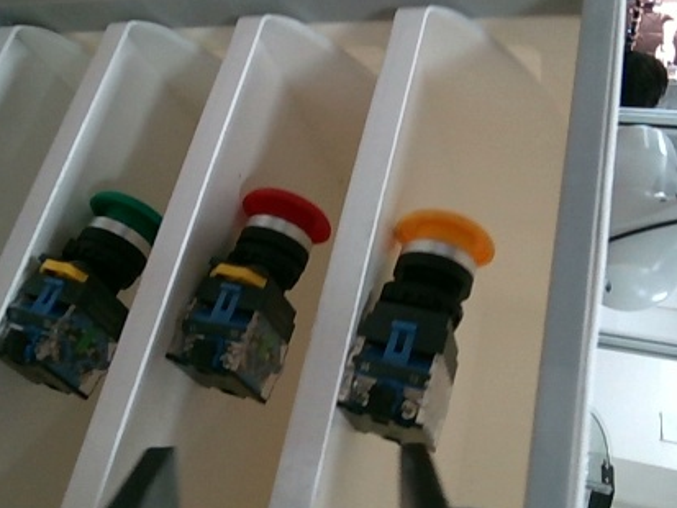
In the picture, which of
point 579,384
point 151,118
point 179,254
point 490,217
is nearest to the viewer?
point 579,384

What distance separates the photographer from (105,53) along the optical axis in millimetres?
271

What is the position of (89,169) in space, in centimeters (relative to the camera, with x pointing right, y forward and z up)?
(-10.6, 26.7, 3.6)

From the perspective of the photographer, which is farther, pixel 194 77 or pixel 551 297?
pixel 194 77

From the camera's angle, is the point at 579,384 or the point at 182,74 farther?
the point at 182,74

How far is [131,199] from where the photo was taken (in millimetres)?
258

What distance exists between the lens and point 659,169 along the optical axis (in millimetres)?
744

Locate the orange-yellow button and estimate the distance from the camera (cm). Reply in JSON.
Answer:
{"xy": [445, 233], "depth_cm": 22.7}

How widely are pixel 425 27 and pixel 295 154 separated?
8.9 centimetres

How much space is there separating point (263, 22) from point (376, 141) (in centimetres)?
7.7

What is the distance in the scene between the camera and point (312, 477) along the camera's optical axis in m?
0.177

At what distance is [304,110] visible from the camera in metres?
0.288

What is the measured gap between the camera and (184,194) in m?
0.227

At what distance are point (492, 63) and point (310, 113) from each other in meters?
0.088

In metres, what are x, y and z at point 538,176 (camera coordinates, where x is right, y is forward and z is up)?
(0.079, 0.251, 0.031)

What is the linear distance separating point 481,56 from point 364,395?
0.132m

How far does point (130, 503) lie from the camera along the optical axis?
12.9 centimetres

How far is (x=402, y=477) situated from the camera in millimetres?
145

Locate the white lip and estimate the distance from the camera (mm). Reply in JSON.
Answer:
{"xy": [341, 326], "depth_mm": 193}
